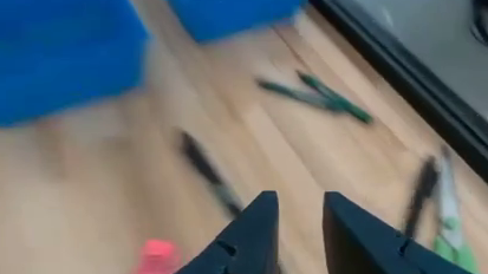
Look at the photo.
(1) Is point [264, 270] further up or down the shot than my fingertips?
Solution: In the shot, point [264, 270] appears further down.
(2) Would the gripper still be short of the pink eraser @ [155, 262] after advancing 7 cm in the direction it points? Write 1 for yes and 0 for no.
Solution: 1
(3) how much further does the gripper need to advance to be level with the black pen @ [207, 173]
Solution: Approximately 18.0 cm.
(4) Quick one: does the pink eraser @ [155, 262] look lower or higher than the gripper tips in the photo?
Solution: The pink eraser @ [155, 262] is lower in the photo.
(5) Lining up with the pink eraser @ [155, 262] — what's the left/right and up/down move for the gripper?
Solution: Jog 8.6 cm to the left and 11.0 cm down.
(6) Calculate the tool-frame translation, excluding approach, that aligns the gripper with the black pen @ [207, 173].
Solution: The in-plane displacement from the gripper axis to the black pen @ [207, 173] amounts to 5.9 cm to the left and 7.4 cm down.
